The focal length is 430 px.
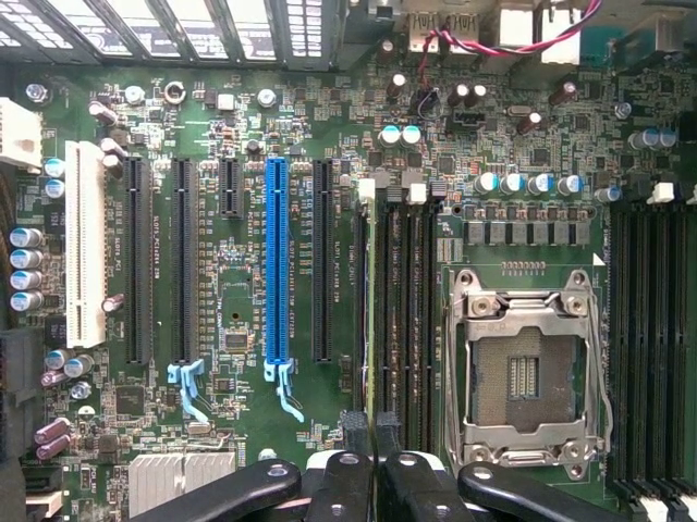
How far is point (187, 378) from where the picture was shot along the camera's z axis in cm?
18.3

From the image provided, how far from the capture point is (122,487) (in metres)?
0.195

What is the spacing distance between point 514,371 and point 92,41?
23.5 cm

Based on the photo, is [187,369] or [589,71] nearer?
[187,369]

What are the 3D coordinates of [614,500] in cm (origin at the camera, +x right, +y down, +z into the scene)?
(13.4, 11.8, 21.2)

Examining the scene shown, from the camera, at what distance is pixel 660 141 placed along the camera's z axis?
205 millimetres

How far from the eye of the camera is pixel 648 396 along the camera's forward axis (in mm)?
210

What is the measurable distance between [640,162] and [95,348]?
0.904ft

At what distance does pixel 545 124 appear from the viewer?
207 mm

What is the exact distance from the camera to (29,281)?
18.4cm

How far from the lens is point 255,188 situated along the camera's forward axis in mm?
197

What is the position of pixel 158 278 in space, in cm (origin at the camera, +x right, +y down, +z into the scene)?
(-8.6, 0.6, 19.4)

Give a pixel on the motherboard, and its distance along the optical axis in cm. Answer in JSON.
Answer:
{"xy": [436, 163], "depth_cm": 20.3}

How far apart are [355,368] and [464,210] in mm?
91

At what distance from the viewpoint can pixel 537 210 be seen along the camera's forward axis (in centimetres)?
20.6

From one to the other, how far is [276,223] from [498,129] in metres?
0.115

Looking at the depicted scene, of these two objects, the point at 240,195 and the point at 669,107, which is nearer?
the point at 240,195
